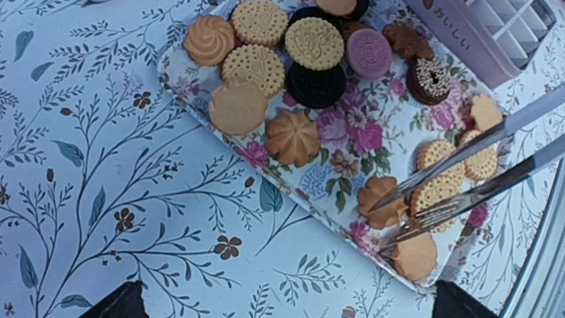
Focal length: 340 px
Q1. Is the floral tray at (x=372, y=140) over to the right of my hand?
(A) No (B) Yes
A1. (B)

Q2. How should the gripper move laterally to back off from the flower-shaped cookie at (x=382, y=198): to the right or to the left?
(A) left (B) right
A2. (A)

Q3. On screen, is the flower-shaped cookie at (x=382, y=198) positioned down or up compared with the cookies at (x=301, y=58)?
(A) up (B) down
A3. (B)

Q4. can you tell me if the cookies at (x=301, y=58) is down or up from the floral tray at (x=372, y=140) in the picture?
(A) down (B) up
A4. (B)

